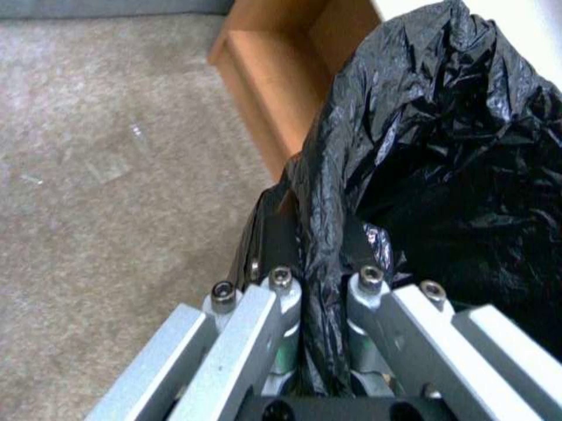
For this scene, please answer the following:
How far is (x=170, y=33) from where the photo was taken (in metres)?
0.49

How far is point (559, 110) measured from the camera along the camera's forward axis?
0.499 ft

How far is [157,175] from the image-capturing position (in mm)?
391

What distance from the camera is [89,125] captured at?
354 mm

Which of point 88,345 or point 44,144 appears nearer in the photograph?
point 88,345

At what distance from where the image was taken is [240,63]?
503mm

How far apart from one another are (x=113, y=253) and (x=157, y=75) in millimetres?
231

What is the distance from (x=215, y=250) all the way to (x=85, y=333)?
0.17m

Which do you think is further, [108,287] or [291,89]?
[291,89]

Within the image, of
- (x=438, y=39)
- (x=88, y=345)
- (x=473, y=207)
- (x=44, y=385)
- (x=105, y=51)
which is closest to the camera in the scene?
(x=438, y=39)

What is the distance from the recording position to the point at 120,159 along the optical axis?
366 millimetres

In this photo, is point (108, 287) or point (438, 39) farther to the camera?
point (108, 287)

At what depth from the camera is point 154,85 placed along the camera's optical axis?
0.44 m

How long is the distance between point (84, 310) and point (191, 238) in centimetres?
13.8

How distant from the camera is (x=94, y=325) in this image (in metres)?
0.29

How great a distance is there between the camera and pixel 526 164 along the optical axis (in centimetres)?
16.7

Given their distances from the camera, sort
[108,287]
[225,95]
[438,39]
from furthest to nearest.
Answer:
1. [225,95]
2. [108,287]
3. [438,39]

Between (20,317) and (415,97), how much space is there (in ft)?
1.14

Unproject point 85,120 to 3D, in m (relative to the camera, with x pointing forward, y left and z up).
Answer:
(0.352, 0.242, 0.083)

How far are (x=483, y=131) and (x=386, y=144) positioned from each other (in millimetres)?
66

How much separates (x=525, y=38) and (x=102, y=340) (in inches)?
19.08

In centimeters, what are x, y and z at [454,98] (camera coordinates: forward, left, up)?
(16.3, -10.0, 4.8)

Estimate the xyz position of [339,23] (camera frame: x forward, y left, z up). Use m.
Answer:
(0.666, -0.140, 0.327)
